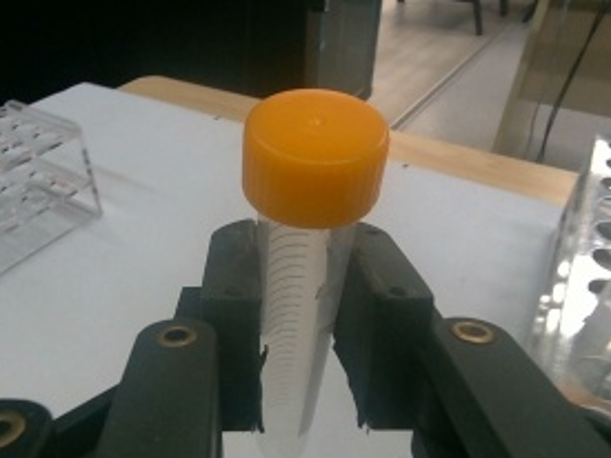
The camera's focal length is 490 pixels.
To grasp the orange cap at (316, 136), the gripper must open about 1.7 centimeters.
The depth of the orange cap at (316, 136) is 5.8 centimeters.
